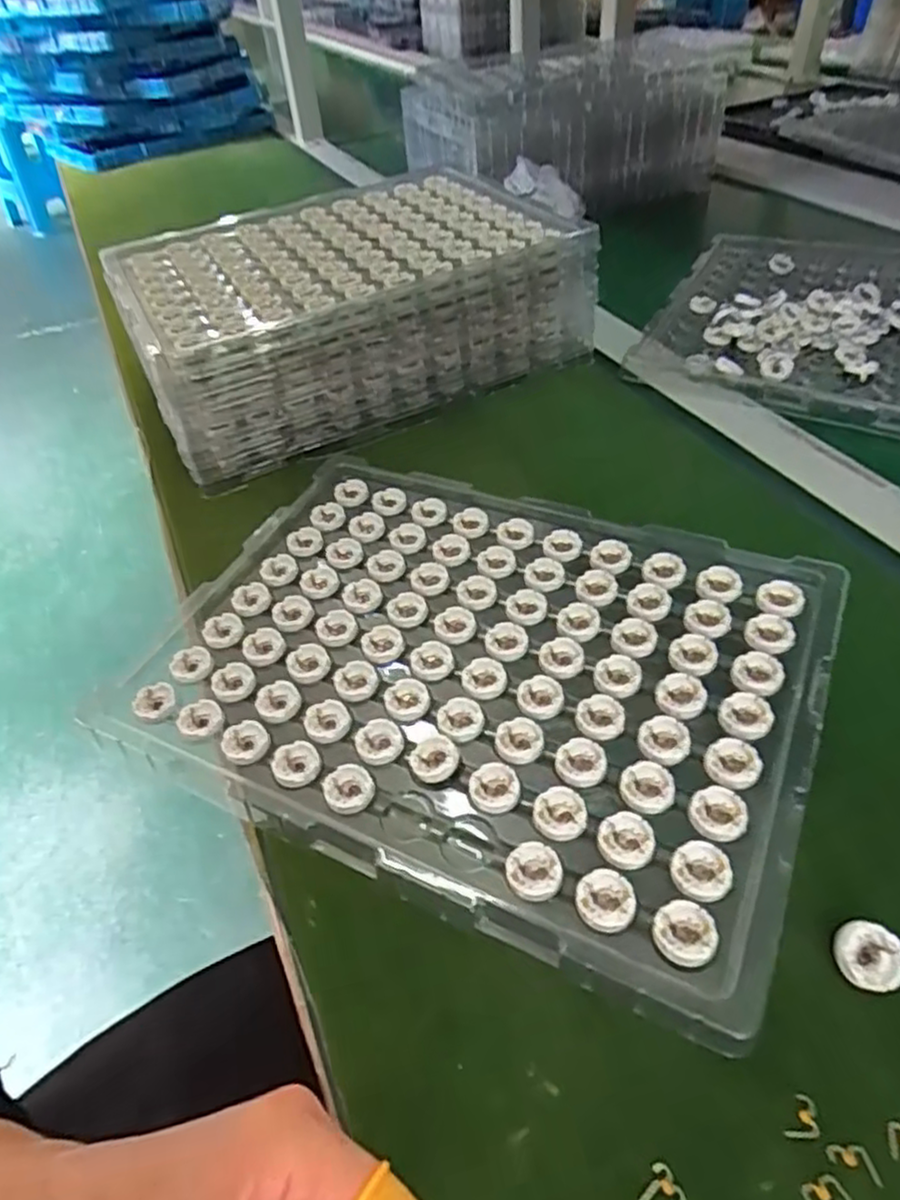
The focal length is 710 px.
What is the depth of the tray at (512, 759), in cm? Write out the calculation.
Endpoints: (86, 710), (755, 1040)
Physical span ≈ 40.4 cm
Span in the image = √((755 − 86)² + (1040 − 710)²) = 746 px
Depth = focal length × physical span / span in the image = 710 × 40.4 / 746 = 38.5 cm
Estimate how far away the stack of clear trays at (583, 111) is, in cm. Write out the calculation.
Endpoints: (406, 153), (725, 108)
Physical span ≈ 43.4 cm
Span in the image = √((725 − 406)² + (153 − 108)²) = 322 px
Depth = focal length × physical span / span in the image = 710 × 43.4 / 322 = 95.7 cm
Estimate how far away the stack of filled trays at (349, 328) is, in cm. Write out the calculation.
Endpoints: (144, 375), (594, 224)
Physical span ≈ 40.8 cm
Span in the image = √((594 − 144)² + (375 − 224)²) = 475 px
Depth = focal length × physical span / span in the image = 710 × 40.8 / 475 = 61.0 cm
